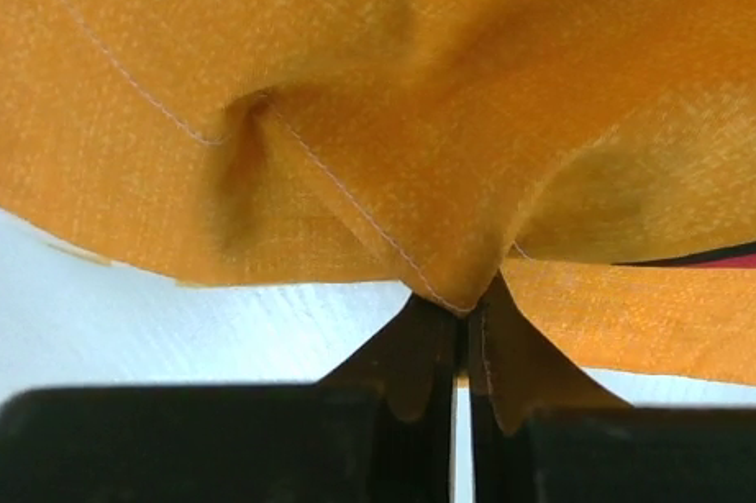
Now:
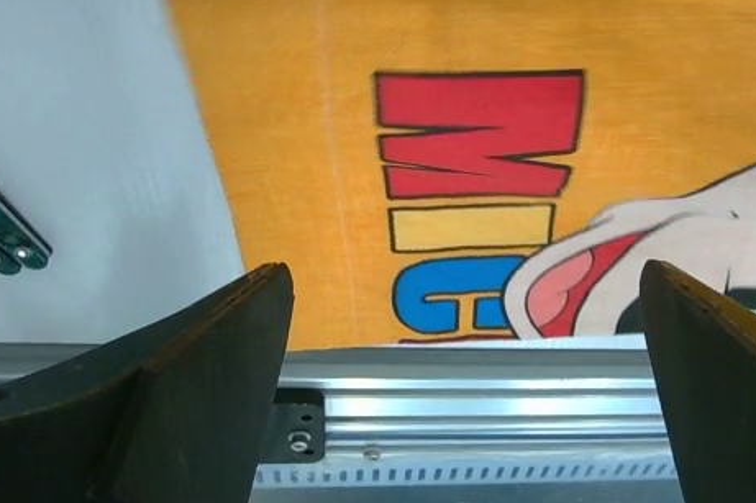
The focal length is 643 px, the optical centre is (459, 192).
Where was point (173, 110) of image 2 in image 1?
out of view
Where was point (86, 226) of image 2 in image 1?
out of view
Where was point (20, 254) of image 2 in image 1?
out of view
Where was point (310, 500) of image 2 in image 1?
out of view
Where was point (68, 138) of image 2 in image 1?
out of view
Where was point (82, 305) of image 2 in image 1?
out of view
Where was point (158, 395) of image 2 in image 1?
on the gripper
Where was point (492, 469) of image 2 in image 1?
out of view
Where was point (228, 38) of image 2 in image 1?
out of view
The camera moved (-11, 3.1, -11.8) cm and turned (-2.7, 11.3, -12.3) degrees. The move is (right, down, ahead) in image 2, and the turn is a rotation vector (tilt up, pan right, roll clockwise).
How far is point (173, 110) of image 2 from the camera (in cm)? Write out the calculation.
Match in image 1: out of view, so can't triangulate
Depth by eye ≈ 23.8 cm
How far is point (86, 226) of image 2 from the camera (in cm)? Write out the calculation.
Match in image 1: out of view, so can't triangulate
Depth by eye ≈ 27.3 cm
